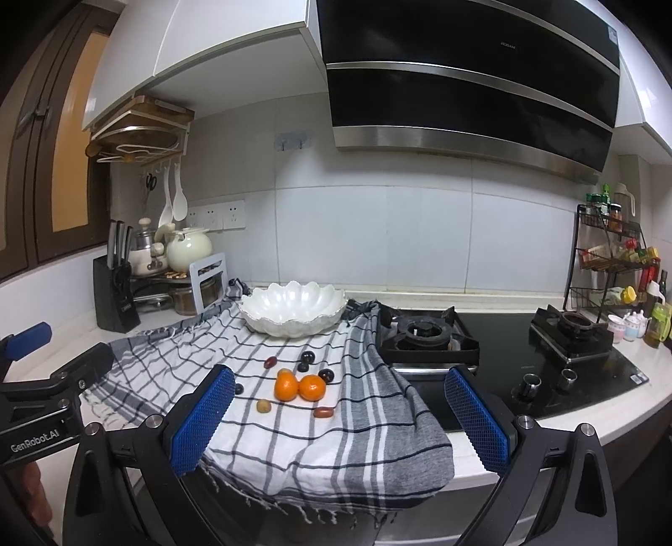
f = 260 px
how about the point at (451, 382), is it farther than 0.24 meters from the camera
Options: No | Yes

No

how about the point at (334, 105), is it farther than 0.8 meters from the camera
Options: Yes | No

No

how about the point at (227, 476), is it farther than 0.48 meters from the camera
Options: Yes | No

No

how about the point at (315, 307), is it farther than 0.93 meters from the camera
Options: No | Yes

No

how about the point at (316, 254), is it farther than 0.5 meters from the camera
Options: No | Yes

Yes

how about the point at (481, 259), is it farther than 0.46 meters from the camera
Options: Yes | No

Yes

